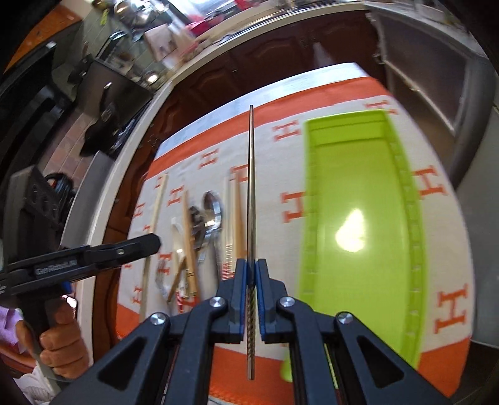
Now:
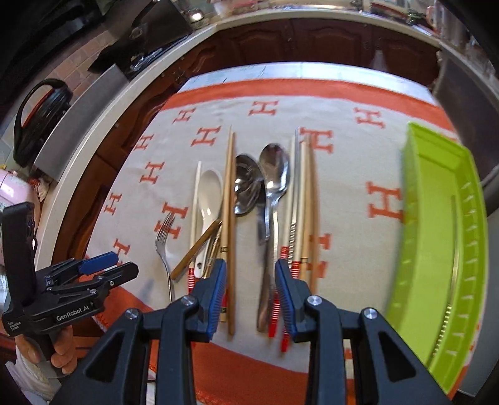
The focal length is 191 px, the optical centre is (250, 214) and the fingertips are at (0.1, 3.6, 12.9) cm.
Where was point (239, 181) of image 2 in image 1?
[194, 225]
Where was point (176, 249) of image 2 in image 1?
[169, 282]
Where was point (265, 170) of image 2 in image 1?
[206, 213]
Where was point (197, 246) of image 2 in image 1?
[177, 277]
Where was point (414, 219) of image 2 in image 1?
[312, 212]
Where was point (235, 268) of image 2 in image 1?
[199, 287]
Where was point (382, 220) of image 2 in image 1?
[297, 221]
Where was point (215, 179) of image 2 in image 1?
[179, 229]
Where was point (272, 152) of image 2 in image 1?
[206, 199]
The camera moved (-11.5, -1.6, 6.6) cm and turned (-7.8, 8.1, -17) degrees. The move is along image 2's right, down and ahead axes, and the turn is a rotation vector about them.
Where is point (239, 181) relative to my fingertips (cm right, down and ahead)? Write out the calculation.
Match in image 1: (194, 225)
Lens distortion: small
With the camera's turn undone = (194, 225) rotated by (7.8, -8.1, 17) degrees = (166, 177)
Shift in x = 166 - 239 = -73 px
Pixels from centre = 166 - 250 = -84 px
Depth = (focal length · move right - pixels from centre · move ahead) / shift = (191 · (-11.5) - (-84) · 6.6) / (-73) = (-2196.5 - (-554.4)) / (-73) = -1642.1 / (-73) = 22.5 cm
Right of the camera = (x - centre x) · depth / focal length = (239 - 250) · 22.5 / 191 = -1.3 cm
Down from the camera = (y - centre y) · depth / focal length = (181 - 214) · 22.5 / 191 = -3.9 cm
From the fingertips = (right, down, depth) - fingertips = (-1.3, -3.9, 22.5) - (0.1, 3.6, 12.9) = (-1.4, -7.5, 9.6) cm
Between the fingers? no
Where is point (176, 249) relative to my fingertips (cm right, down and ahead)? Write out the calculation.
Match in image 1: (169, 282)
Lens distortion: too large to triangulate
Depth ≈ 21.8 cm
Right of the camera ≈ -9.1 cm
Down from the camera ≈ 4.3 cm
From the fingertips = (right, down, depth) - fingertips = (-9.1, 4.3, 21.8) - (0.1, 3.6, 12.9) = (-9.2, 0.7, 8.9) cm
Between the fingers? no
